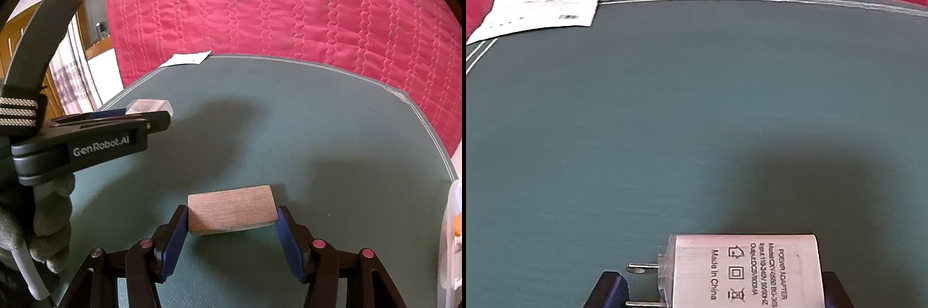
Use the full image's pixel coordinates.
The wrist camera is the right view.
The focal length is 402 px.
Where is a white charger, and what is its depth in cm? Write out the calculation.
Location: (743, 288)
Edges: (657, 288), (822, 285)
Size in the image = sqrt((822 - 657)^2 + (288 - 285)^2) = 165 px
Physical size ≈ 4.7 cm
Distance = focal length * physical size / size in the image = 402 * 4.7 / 165 = 11.5 cm
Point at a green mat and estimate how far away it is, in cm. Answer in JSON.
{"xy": [654, 134], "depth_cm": 25.0}
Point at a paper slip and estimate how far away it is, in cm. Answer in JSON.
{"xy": [537, 13], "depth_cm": 39.3}
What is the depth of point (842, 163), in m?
0.234
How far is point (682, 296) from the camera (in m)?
0.107
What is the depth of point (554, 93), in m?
0.284
